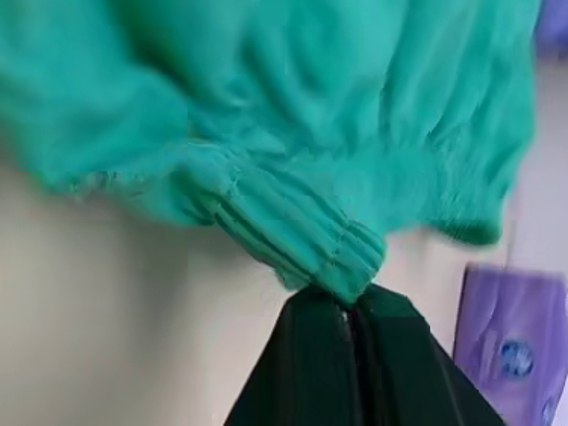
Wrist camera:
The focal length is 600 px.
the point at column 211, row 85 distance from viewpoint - 92mm
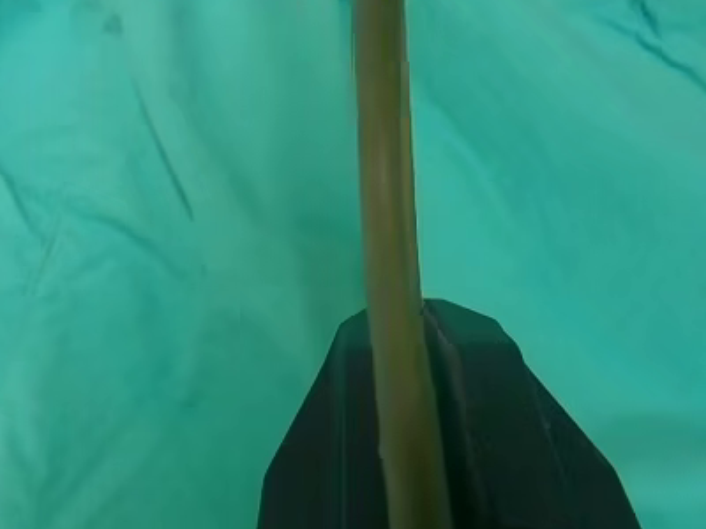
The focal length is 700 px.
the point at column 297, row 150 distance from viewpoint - 174mm
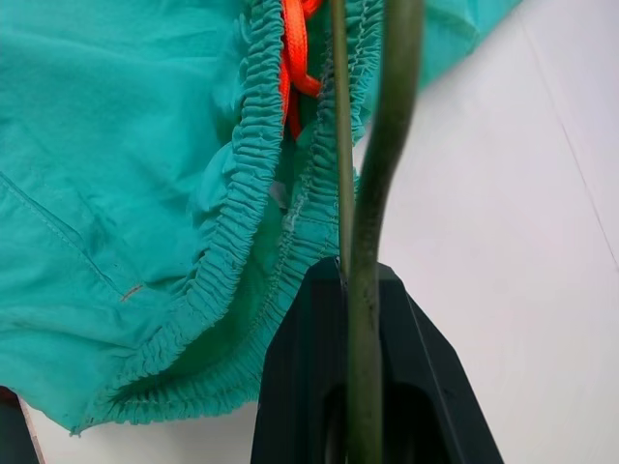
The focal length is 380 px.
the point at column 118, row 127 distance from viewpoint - 136mm
